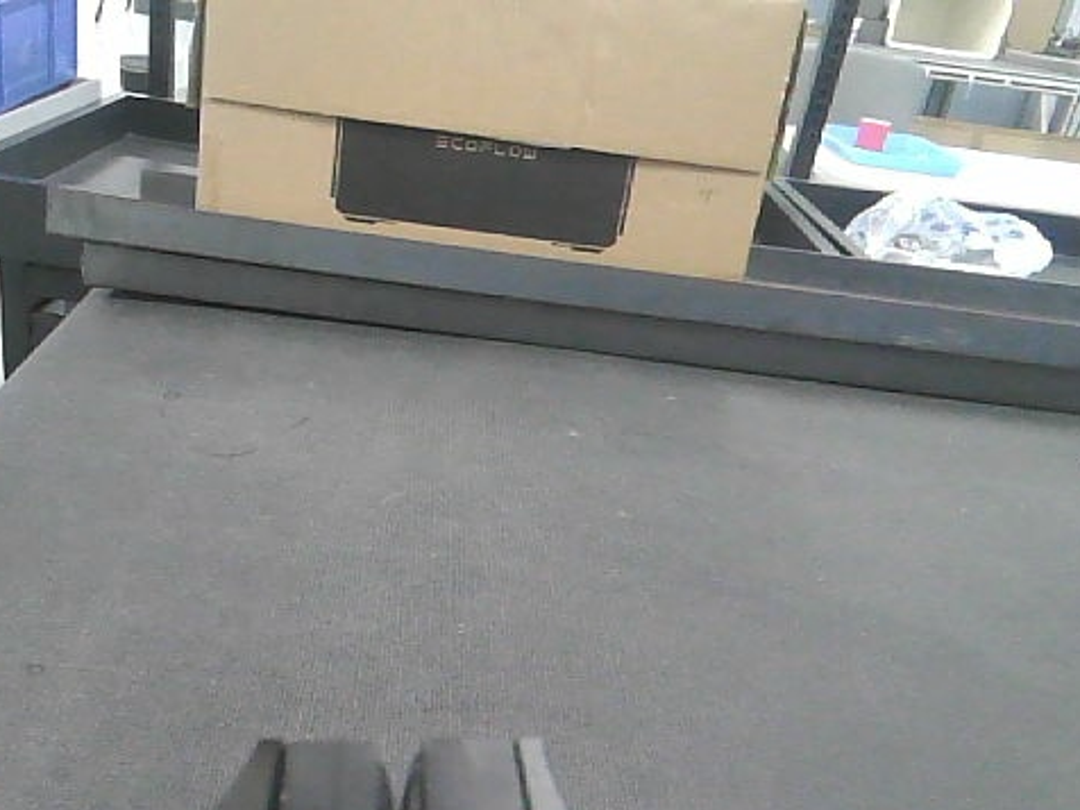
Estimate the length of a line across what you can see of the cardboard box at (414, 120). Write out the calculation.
True size ~ 45.9 cm
Edge pixels: (202, 110), (773, 139)
Size in pixels = sqrt((773 - 202)**2 + (139 - 110)**2) = 572 px
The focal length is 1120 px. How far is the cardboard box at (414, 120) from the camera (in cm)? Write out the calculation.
Depth = focal length * true size / size in pixels = 1120 * 45.9 / 572 = 89.9 cm
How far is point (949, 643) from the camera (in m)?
0.63
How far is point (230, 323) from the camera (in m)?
0.94
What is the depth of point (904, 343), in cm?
93.8
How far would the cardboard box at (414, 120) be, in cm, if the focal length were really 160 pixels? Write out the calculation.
Depth = focal length * true size / size in pixels = 160 * 45.9 / 572 = 12.8 cm
